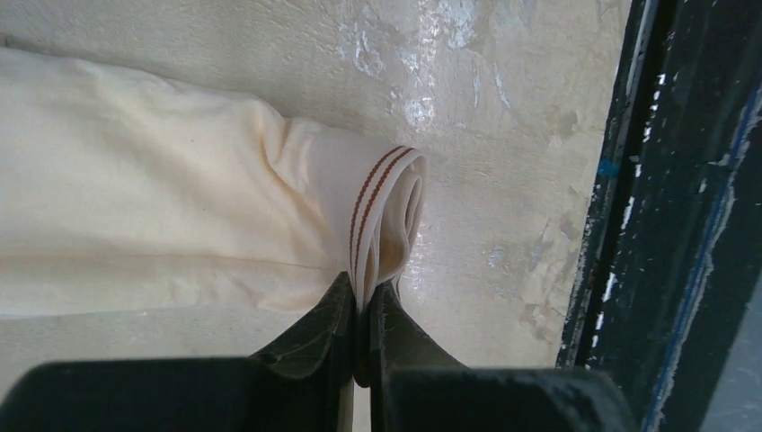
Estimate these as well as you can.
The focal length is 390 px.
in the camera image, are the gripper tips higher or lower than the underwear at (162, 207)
Lower
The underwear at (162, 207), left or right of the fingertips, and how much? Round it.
Left 3 in
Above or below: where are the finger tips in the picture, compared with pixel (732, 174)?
Below
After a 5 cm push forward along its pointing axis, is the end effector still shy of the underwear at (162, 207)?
No
